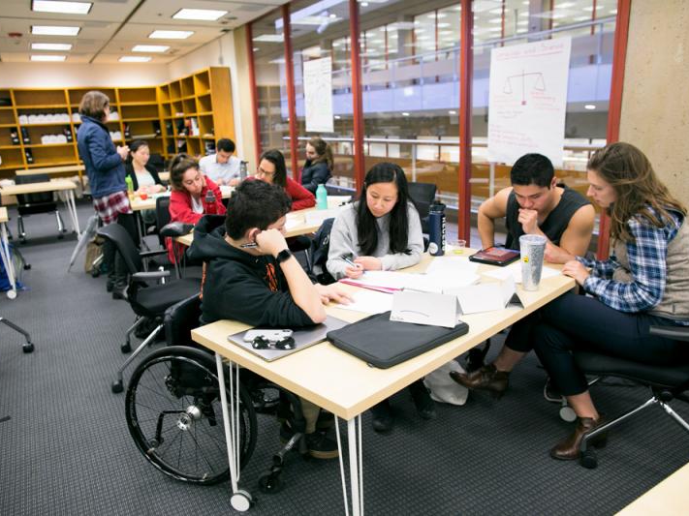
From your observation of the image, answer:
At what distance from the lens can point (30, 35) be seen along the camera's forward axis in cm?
694

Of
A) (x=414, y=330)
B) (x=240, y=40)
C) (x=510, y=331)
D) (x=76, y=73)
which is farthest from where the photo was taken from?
(x=76, y=73)

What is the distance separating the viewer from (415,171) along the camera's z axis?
194 inches

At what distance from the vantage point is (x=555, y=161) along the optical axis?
11.5 feet

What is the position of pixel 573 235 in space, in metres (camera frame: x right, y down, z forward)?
(1.03, -0.10, 2.27)

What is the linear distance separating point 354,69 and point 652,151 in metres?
3.17

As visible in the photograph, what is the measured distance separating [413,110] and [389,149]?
0.53 meters

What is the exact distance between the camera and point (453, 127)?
429 centimetres

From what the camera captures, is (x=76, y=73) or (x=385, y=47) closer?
(x=385, y=47)

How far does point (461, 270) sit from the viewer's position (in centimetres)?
215

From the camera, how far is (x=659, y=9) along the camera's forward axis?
273 centimetres

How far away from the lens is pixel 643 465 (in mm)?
1989

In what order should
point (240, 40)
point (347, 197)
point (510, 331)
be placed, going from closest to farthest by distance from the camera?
point (510, 331) → point (347, 197) → point (240, 40)

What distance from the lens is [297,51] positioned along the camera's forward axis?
628 cm

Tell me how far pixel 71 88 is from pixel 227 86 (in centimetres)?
413

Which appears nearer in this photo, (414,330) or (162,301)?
(414,330)

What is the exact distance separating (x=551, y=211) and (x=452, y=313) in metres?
1.16

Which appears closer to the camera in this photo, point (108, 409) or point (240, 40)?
point (108, 409)

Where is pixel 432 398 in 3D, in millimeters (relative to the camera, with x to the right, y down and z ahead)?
(437, 696, 2496)

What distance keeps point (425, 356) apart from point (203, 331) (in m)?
0.73

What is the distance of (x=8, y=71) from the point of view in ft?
31.1

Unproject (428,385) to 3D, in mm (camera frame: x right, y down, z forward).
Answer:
(420, 638, 2514)

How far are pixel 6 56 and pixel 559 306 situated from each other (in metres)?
10.3
